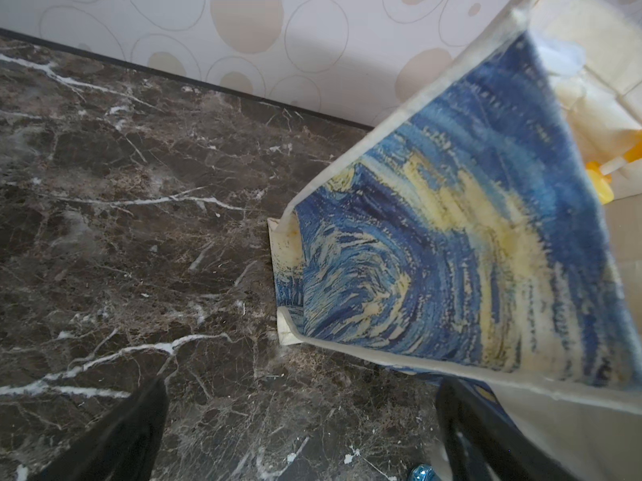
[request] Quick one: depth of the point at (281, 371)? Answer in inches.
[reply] 11.6 inches.
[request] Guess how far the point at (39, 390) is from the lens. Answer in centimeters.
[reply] 20.5 centimeters.
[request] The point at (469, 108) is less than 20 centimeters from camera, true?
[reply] Yes.
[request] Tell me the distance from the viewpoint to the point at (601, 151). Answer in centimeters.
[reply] 27.0 centimeters.
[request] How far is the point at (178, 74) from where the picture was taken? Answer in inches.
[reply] 17.0 inches.
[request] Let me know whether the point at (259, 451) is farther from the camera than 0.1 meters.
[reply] Yes.
